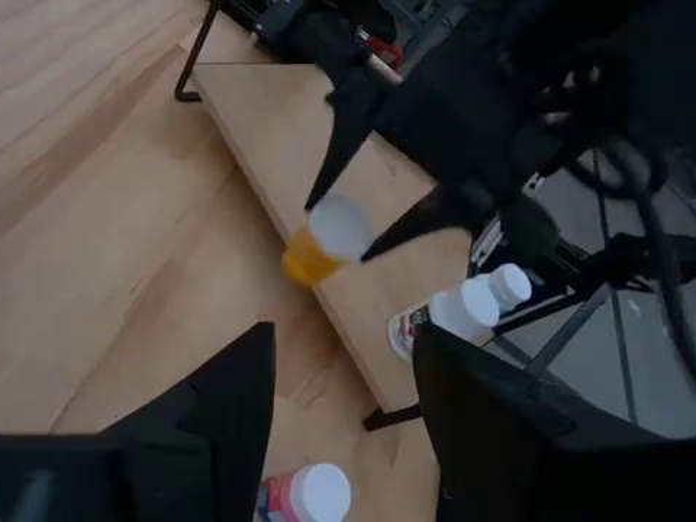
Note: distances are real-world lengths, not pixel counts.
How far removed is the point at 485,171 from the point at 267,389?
16.8 centimetres

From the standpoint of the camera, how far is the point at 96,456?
0.034m

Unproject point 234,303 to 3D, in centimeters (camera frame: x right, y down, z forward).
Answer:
(-10.5, 3.9, 42.6)

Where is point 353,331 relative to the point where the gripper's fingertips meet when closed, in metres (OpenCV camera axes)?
(0.004, 0.044, 0.324)

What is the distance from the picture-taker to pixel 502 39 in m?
0.232

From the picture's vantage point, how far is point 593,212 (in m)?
3.357

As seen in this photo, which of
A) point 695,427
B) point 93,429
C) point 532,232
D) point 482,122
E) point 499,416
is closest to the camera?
point 499,416

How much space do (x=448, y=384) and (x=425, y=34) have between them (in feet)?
8.863

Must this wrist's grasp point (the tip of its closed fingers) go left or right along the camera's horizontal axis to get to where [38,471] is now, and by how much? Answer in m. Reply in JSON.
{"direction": "left", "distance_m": 0.023}

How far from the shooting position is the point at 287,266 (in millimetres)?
343

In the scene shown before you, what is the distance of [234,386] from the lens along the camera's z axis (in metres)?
0.071

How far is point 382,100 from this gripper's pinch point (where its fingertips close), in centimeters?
18.6

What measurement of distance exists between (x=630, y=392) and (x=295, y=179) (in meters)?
2.610

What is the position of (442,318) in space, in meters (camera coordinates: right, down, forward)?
(0.079, 0.048, 0.403)

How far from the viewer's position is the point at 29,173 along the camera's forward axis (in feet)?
1.204

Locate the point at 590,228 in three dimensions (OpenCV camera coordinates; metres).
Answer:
(1.575, -0.213, 3.204)

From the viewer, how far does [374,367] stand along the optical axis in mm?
429

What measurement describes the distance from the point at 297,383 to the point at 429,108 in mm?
288

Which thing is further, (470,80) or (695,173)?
(695,173)

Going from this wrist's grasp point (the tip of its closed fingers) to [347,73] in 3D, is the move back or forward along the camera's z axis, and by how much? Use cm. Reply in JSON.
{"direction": "forward", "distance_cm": 14.6}

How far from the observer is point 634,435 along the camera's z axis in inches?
2.44

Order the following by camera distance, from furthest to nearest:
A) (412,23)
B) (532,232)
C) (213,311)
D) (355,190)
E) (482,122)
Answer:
1. (412,23)
2. (355,190)
3. (213,311)
4. (532,232)
5. (482,122)

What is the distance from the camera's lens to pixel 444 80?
0.221 meters

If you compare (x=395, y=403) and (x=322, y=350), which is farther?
(x=322, y=350)

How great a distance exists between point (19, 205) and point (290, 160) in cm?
25.4

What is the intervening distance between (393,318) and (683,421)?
2.916 m

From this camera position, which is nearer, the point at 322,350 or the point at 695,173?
the point at 322,350
